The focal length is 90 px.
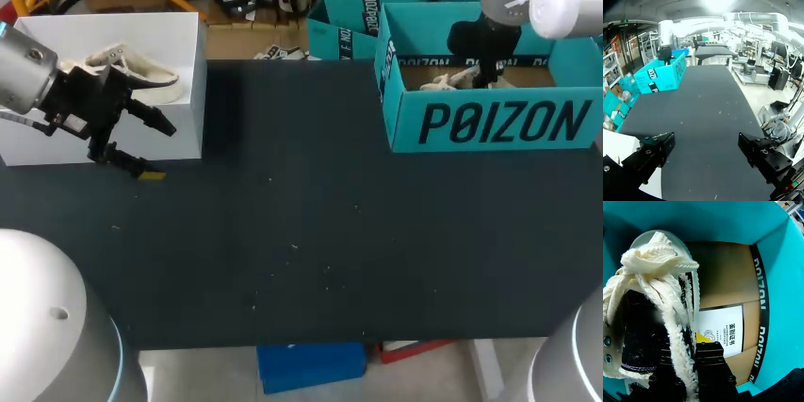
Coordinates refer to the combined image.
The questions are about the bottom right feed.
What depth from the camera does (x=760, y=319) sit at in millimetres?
185

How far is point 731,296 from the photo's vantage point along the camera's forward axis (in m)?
0.18

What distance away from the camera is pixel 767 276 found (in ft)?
0.52

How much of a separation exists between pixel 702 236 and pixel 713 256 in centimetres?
4.8

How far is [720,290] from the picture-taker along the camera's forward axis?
0.580 ft

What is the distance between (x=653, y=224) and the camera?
89mm

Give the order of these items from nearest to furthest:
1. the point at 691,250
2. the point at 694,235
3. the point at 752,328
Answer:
the point at 694,235 → the point at 691,250 → the point at 752,328

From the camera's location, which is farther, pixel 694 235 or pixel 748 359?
pixel 748 359

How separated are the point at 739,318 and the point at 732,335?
0.128 feet

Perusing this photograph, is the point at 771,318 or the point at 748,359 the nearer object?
the point at 771,318

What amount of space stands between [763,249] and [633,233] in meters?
0.25

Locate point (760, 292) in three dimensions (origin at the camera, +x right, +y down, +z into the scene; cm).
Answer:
(13.1, -1.9, 18.2)

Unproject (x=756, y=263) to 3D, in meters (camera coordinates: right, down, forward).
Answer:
(0.128, -0.086, 0.182)

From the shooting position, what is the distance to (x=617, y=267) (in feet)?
0.28

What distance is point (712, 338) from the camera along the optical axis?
0.17 m

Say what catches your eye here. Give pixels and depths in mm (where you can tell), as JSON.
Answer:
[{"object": "white card", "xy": [725, 328], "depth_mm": 179}, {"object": "cream shoe", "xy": [646, 306]}]

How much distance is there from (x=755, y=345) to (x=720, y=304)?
144mm

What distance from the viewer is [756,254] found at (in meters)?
0.18
